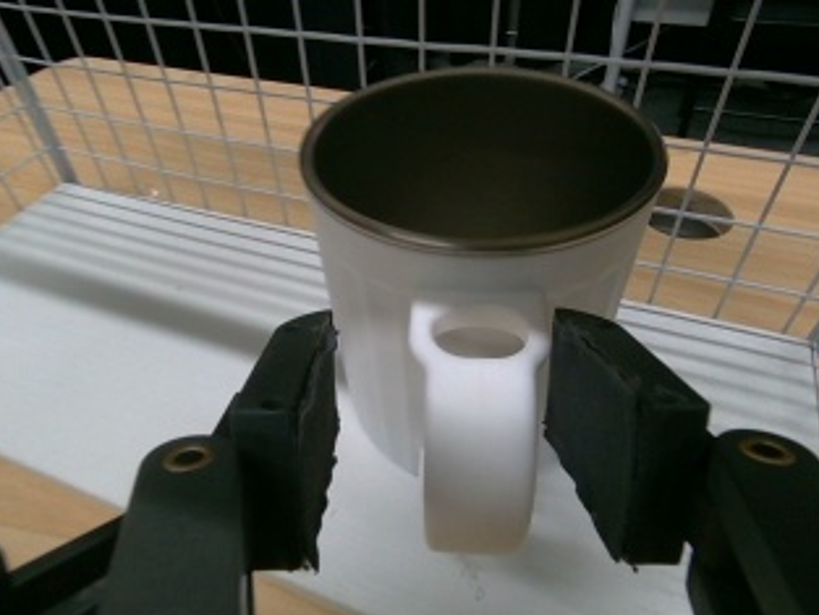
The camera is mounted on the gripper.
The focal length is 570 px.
| the mug handle seen at (477,456) estimated length | 4.7 cm |
